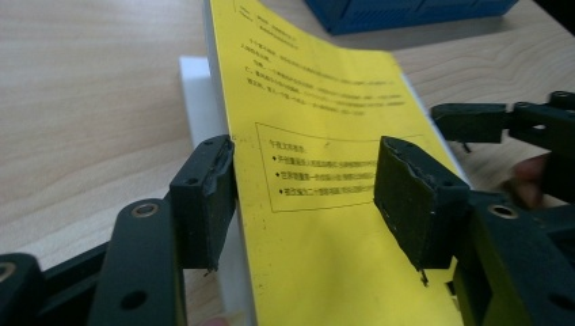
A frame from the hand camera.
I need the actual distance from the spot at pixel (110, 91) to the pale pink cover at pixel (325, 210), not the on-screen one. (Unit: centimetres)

There isn't a pale pink cover in this view.

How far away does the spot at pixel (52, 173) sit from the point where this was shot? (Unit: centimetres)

12.6 cm

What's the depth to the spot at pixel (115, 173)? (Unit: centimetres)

13.3 cm

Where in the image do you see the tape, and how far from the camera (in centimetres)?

I can't find the tape in this picture.

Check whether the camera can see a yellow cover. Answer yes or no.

Yes

